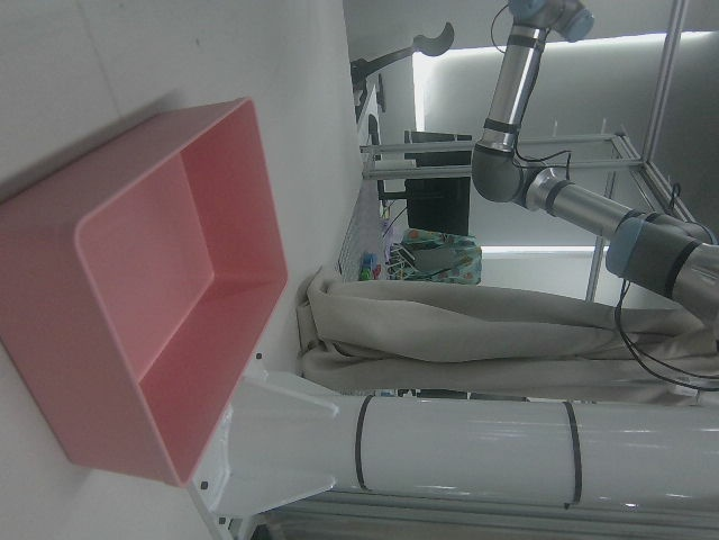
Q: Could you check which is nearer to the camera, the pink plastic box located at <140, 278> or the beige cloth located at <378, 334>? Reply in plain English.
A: The pink plastic box is closer.
